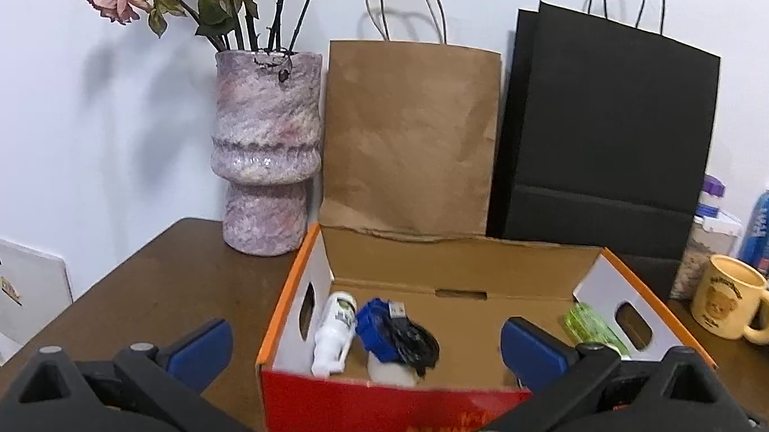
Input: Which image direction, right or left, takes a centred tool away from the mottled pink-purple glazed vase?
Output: Right.
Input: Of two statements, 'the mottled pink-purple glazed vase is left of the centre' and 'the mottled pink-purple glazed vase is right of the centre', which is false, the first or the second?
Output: The second.
